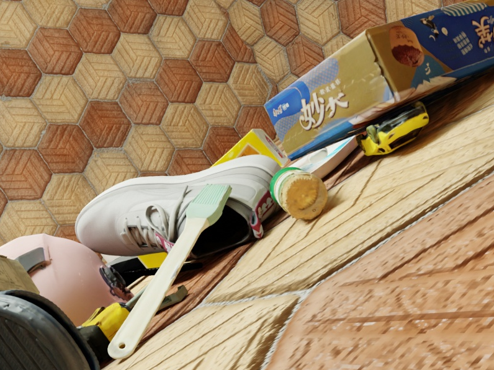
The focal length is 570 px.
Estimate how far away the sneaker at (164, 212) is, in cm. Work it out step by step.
Opposite edges: (76, 236), (271, 197)
Actual size across the view ≈ 22.1 cm
Size in pixels = √((271 - 76)² + (236 - 197)²) = 199 px
Distance from the camera = focal length × actual size / size in pixels = 570 × 22.1 / 199 = 63.3 cm
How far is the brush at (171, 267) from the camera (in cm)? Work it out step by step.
Opposite edges: (222, 184), (110, 357)
Actual size across the view ≈ 18.3 cm
Size in pixels = √((222 - 110)² + (357 - 184)²) = 206 px
Distance from the camera = focal length × actual size / size in pixels = 570 × 18.3 / 206 = 50.6 cm
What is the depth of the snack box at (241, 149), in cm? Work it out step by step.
Opposite edges: (138, 257), (277, 146)
Actual size across the view ≈ 24.5 cm
Size in pixels = √((277 - 138)² + (257 - 146)²) = 178 px
Distance from the camera = focal length × actual size / size in pixels = 570 × 24.5 / 178 = 78.5 cm
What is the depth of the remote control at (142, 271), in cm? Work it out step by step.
Opposite edges: (110, 266), (201, 268)
Actual size across the view ≈ 10.4 cm
Size in pixels = √((201 - 110)² + (268 - 266)²) = 91 px
Distance from the camera = focal length × actual size / size in pixels = 570 × 10.4 / 91 = 65.1 cm
